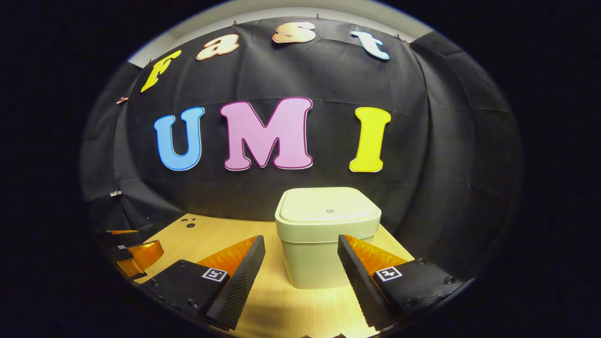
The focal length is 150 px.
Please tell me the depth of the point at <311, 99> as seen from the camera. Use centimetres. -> 49.5
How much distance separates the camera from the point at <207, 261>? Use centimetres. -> 7.7
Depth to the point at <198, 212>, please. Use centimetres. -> 71.3
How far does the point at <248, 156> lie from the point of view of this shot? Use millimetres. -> 565
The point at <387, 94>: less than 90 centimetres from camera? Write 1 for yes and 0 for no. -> 1
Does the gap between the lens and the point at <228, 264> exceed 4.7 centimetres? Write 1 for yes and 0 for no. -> 1
